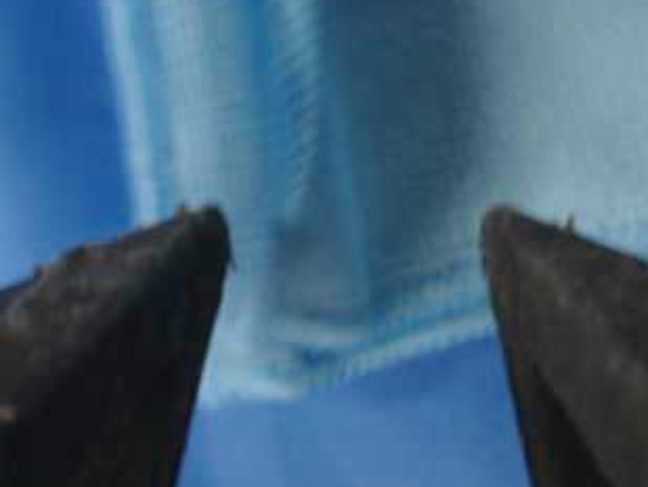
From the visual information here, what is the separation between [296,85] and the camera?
19.5cm

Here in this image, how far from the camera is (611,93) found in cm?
19.2

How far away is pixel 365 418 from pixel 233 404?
0.065 ft

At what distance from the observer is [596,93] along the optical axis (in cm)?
19.3

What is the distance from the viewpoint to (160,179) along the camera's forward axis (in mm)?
202

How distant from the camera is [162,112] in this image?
0.661ft

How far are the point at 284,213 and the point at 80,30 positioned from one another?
0.144 ft

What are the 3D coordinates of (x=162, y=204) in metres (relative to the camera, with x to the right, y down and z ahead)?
(-0.024, -0.006, 0.202)

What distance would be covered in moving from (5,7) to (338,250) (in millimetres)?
64

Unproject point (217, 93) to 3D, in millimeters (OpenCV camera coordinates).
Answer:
(-15, -21, 194)

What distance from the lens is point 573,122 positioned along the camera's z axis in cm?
19.3

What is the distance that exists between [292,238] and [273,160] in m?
0.01

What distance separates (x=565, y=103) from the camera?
19.3 centimetres

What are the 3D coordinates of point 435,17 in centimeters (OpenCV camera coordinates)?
(1.6, -3.3, 19.5)

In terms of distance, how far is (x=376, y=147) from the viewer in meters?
0.20

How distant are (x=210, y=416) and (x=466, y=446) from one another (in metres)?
0.04

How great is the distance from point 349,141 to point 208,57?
0.02 m

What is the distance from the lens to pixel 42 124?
209 mm
